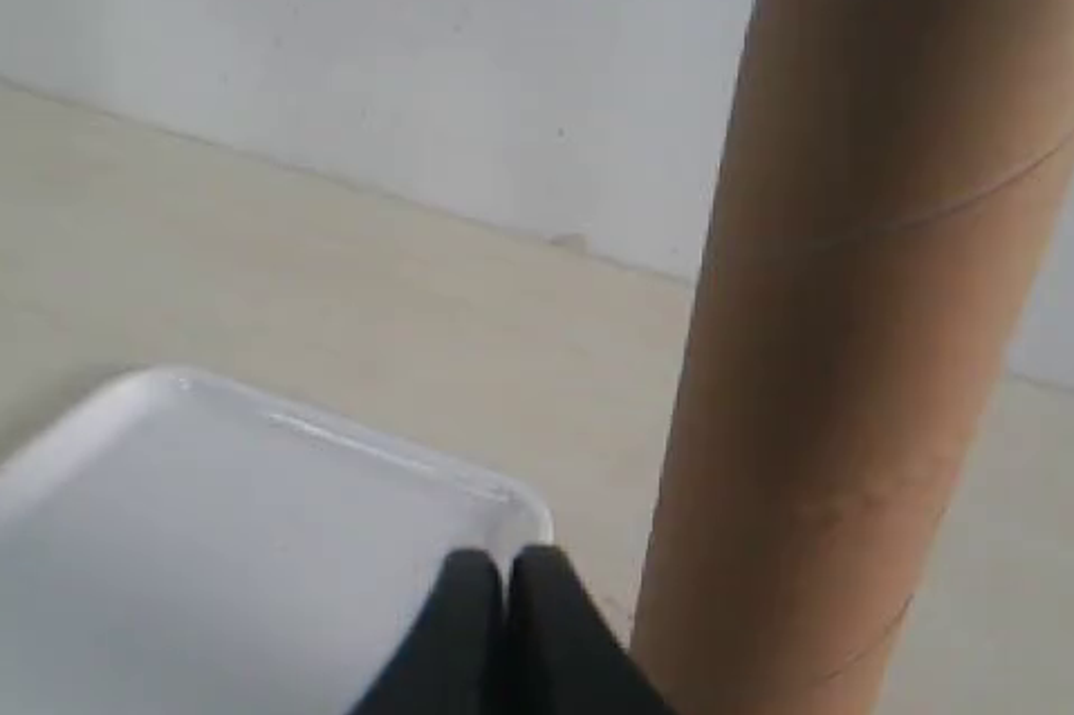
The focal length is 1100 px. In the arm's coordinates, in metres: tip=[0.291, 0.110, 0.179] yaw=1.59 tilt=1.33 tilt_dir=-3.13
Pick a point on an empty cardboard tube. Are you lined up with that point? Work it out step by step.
Empty cardboard tube: at (880, 290)
Going straight down, the gripper lands: below the picture
Offset right in the picture ≈ 0.050 m
Offset up in the picture ≈ 0.050 m
Picture right, in the arm's axes = (cos(yaw), sin(yaw)) = (cos(1.59), sin(1.59)) = (-0.019, 1.000)
Picture up, in the arm's axes = (-sin(yaw), cos(yaw)) = (-1.000, -0.019)
Move = offset right * picture right + offset up * picture up = 0.050 * (-0.019, 1.000) + 0.050 * (-1.000, -0.019) = (-0.051, 0.049) m
Goal = tip + move = (0.291, 0.110) + (-0.051, 0.049) = (0.240, 0.159) m
Distance to move = sqrt((-0.051)^2 + 0.049^2) = 0.071 m
Lined up (within 0.02 m)? 0.071 >= 0.02, so no
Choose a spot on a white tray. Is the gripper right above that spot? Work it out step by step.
White tray: at (142, 606)
Going straight down, the gripper lands: below the picture
Offset right in the picture ≈ -0.109 m
Offset up in the picture ≈ 0.171 m
Picture right, in the arm's axes = (cos(yaw), sin(yaw)) = (cos(1.59), sin(1.59)) = (-0.019, 1.000)
Picture up, in the arm's axes = (-sin(yaw), cos(yaw)) = (-1.000, -0.019)
Move = offset right * picture right + offset up * picture up = -0.109 * (-0.019, 1.000) + 0.171 * (-1.000, -0.019) = (-0.169, -0.112) m
Goal = tip + move = (0.291, 0.110) + (-0.169, -0.112) = (0.122, -0.002) m
Distance to move = sqrt((-0.169)^2 + (-0.112)^2) = 0.203 m
Lined up (within 0.02 m)? 0.203 >= 0.02, so no
